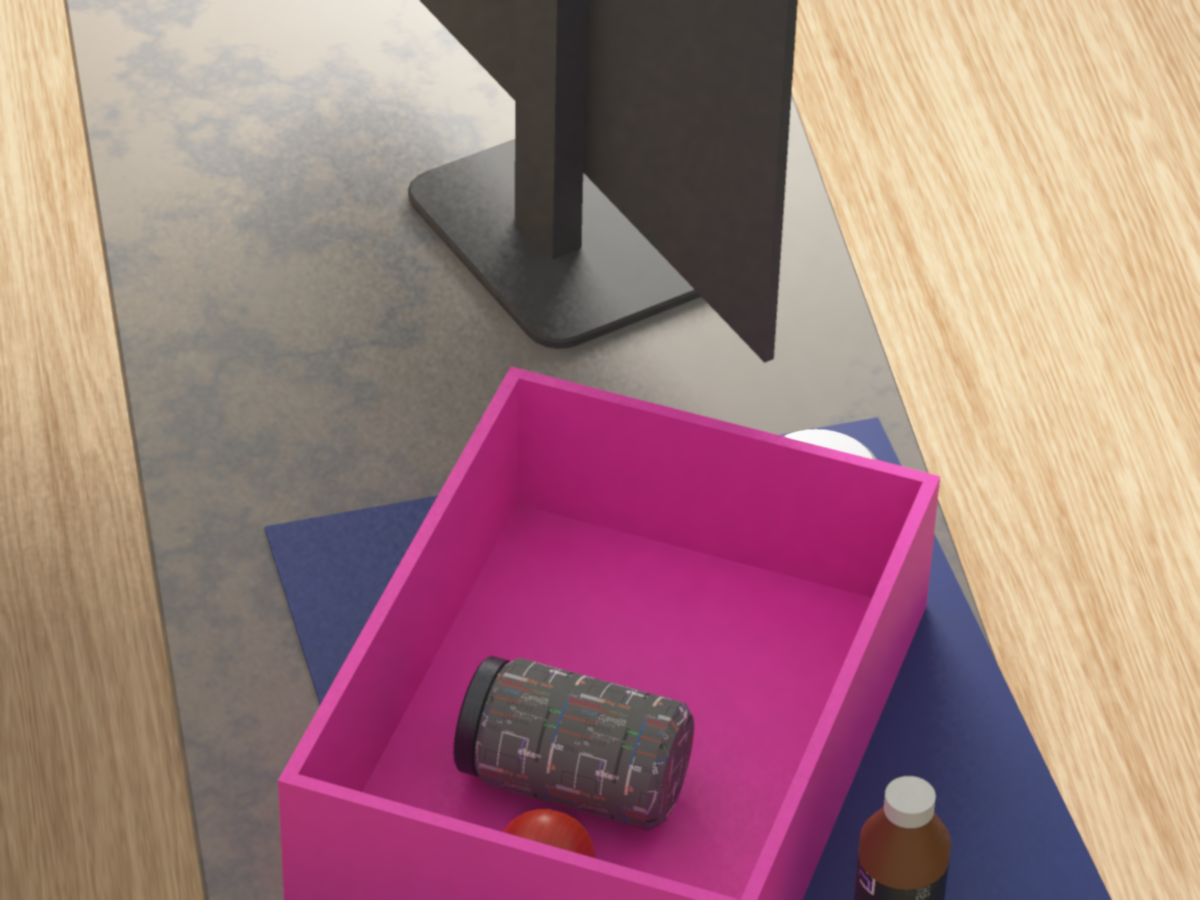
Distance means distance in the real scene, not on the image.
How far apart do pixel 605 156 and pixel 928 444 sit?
49.71 inches

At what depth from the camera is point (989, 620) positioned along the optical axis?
155.07 inches

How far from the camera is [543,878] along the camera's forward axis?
2.436m

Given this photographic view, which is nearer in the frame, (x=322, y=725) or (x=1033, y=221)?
(x=322, y=725)

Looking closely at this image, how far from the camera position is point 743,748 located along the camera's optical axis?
8.688 feet

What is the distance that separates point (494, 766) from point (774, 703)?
21.3 cm

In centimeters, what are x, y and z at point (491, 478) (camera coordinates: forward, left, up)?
(272.7, 7.2, -1.9)

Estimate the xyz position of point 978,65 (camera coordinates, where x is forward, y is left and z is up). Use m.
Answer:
(4.576, -0.424, 0.431)

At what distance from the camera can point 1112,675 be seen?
3888 millimetres

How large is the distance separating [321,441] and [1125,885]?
1.144m

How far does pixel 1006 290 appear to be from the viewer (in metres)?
4.295

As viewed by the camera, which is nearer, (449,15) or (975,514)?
(449,15)

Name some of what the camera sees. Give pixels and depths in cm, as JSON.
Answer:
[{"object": "monitor", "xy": [624, 162], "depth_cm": 289.3}, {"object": "jar", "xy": [574, 741], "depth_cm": 255.0}]

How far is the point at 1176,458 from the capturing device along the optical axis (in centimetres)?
411.1

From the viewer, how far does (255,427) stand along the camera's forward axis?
9.418 feet

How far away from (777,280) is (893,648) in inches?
10.84

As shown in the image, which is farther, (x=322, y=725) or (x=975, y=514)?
(x=975, y=514)

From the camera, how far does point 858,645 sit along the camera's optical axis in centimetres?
255.5
